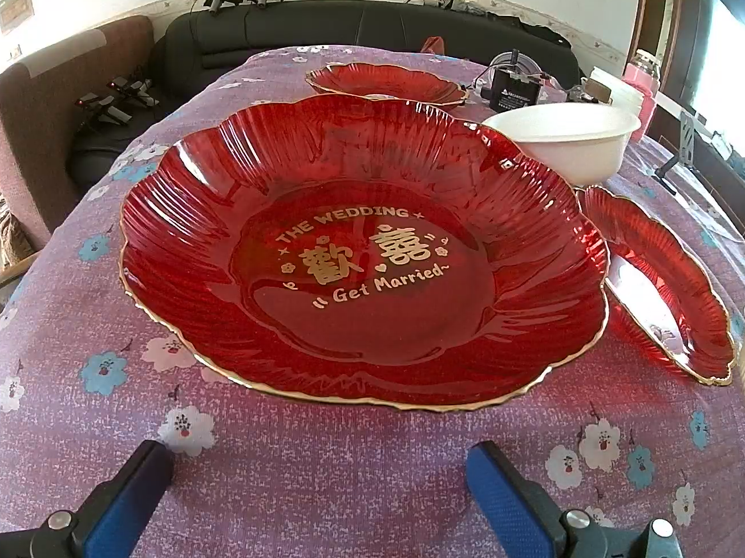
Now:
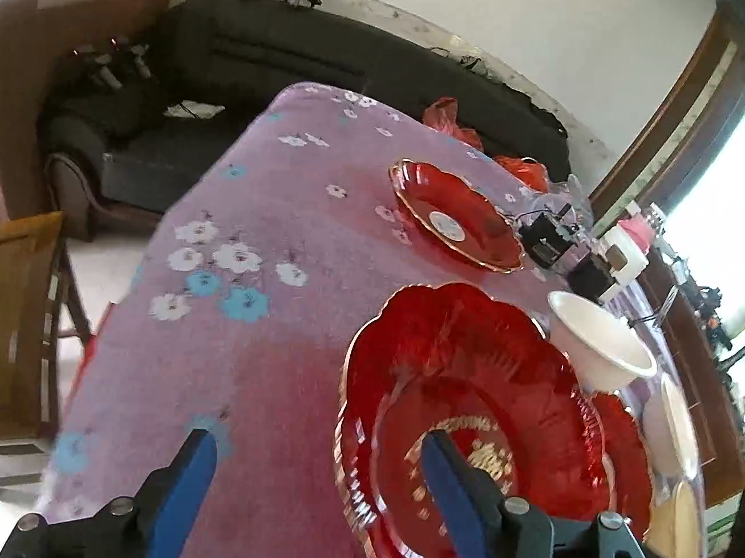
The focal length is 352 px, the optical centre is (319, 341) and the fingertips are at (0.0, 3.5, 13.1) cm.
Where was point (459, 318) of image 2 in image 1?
[339, 125]
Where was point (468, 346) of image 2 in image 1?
[362, 150]
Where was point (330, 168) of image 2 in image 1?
[261, 92]
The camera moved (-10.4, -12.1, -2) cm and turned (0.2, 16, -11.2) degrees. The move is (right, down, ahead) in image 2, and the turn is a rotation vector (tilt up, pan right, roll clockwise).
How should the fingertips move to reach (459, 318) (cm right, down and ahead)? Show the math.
Match in image 1: (339, 125)
Lens distortion: too large to triangulate
Depth ≈ 20.6 cm
Right of the camera ≈ 8.7 cm
Down from the camera ≈ -1.4 cm
From the fingertips = (right, down, depth) - fingertips = (8.7, -1.4, 20.6) - (0.0, 3.5, 13.1) = (8.7, -4.9, 7.5) cm
Between the fingers? no
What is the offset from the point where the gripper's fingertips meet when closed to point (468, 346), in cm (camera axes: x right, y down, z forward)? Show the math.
Match in image 1: (362, 150)
Lens distortion: too large to triangulate
Depth ≈ 21.5 cm
Right of the camera ≈ 9.7 cm
Down from the camera ≈ 0.4 cm
From the fingertips = (right, down, depth) - fingertips = (9.7, 0.4, 21.5) - (0.0, 3.5, 13.1) = (9.7, -3.1, 8.4) cm
Between the fingers? no
